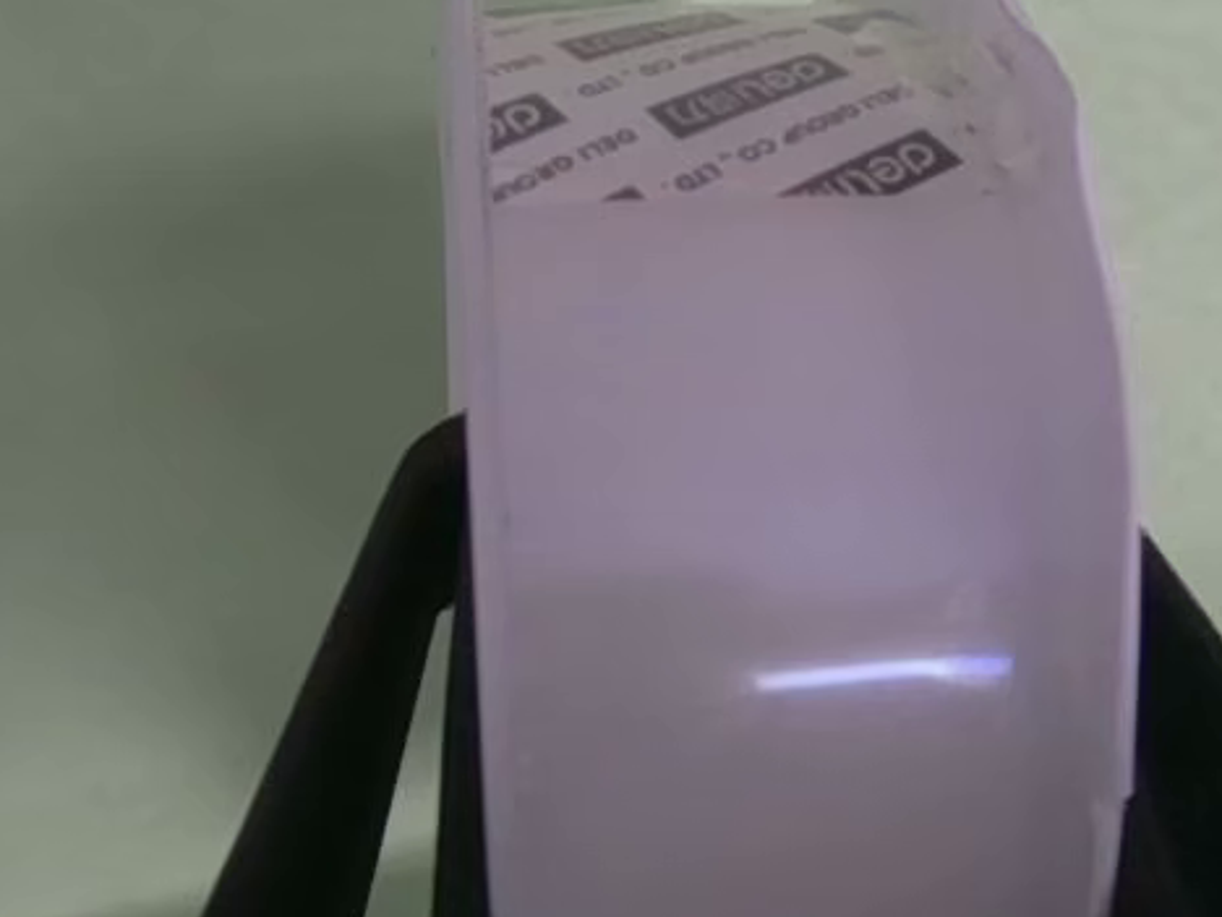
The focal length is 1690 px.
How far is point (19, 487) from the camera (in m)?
0.18
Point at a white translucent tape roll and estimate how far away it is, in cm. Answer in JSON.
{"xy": [776, 280], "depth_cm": 8.8}
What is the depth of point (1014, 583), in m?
0.08
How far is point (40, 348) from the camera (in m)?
0.18
